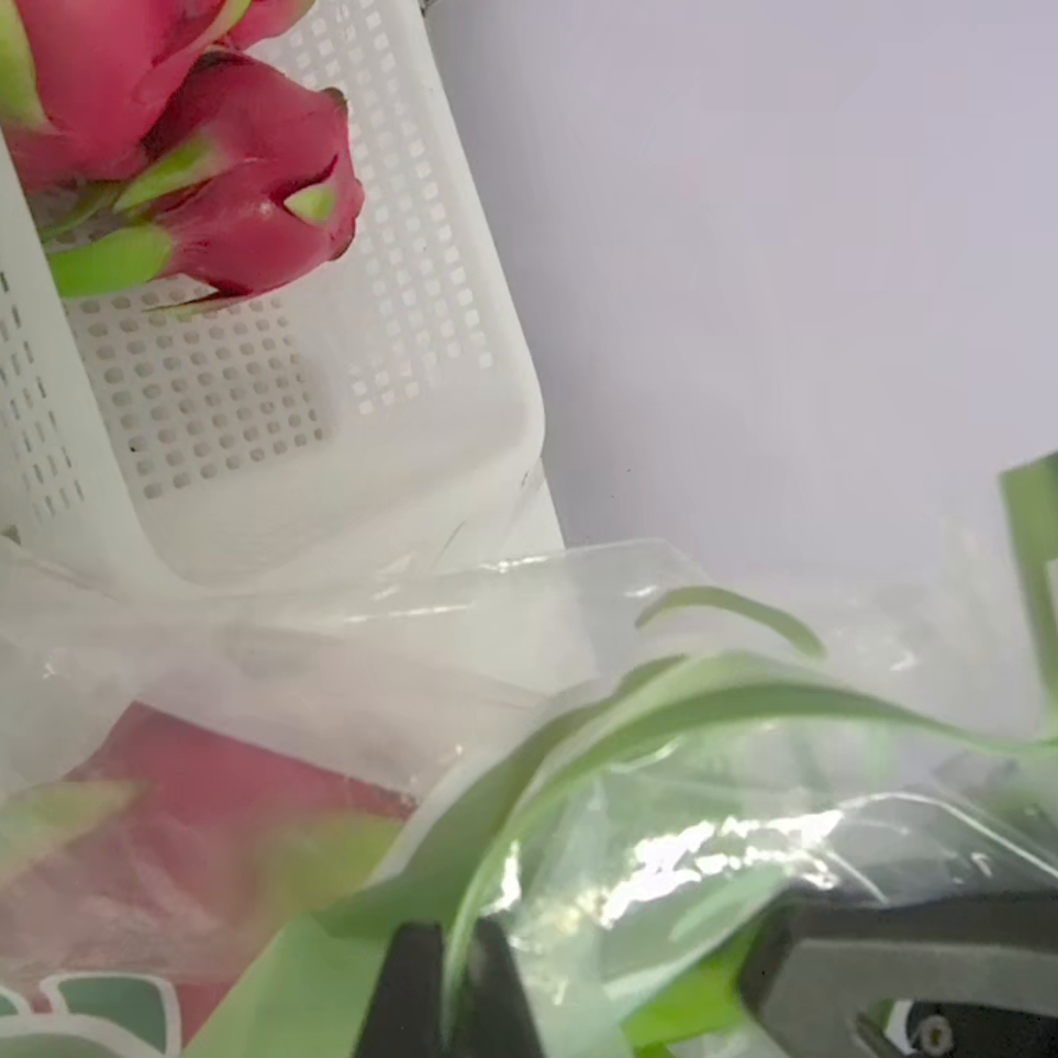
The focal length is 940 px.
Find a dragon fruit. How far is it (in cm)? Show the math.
Location: (249, 199)
Opposite edges: (152, 158), (304, 272)
Span in pixels = sqrt((304 - 152)^2 + (272 - 158)^2) = 190 px
Physical span ≈ 7.9 cm
Depth = focal length * physical span / span in pixels = 940 * 7.9 / 190 = 39.1 cm
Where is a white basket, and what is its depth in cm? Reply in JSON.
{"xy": [297, 437], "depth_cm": 47.5}
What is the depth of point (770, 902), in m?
0.138
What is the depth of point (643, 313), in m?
0.701
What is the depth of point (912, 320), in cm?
60.0
